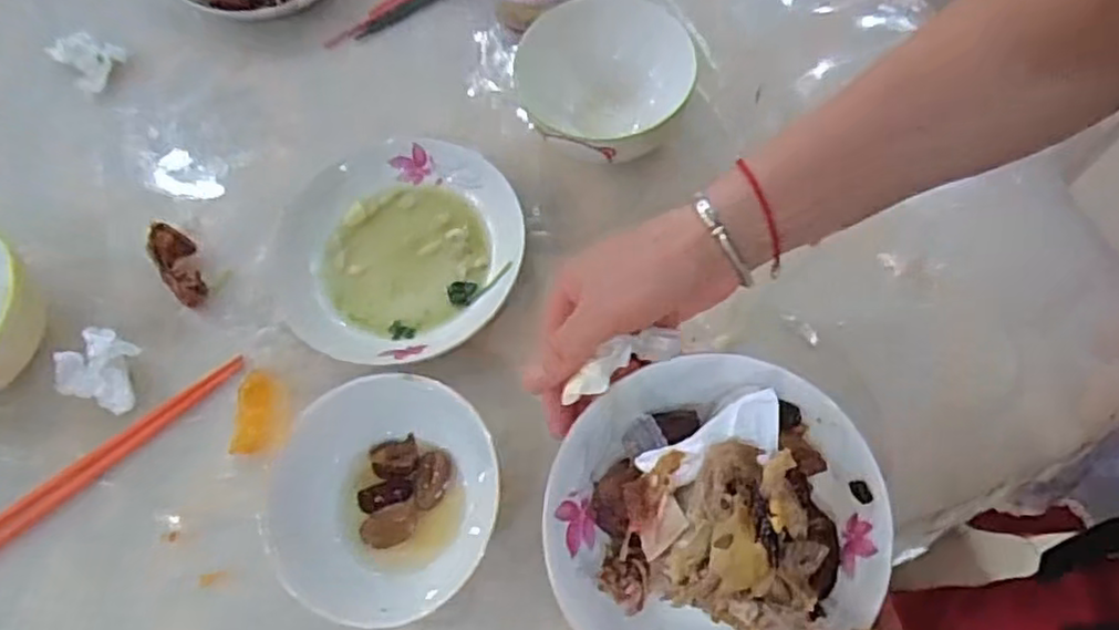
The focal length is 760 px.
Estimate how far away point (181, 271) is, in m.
0.514
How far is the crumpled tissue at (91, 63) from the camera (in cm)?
59.4
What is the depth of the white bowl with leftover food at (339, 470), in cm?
44.2
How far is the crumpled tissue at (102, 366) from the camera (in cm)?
49.5
